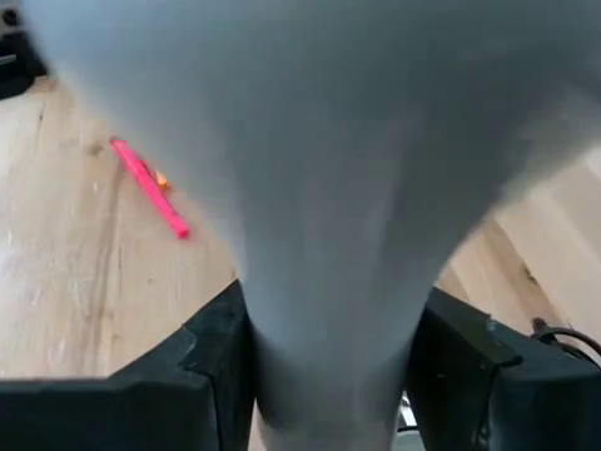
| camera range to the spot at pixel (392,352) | 3 in |
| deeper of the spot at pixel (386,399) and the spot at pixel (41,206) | The spot at pixel (41,206) |
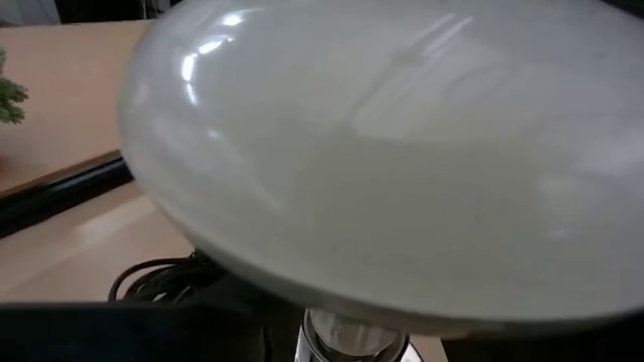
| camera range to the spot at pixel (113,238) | 10 in |
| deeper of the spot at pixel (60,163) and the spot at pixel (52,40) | The spot at pixel (52,40) |
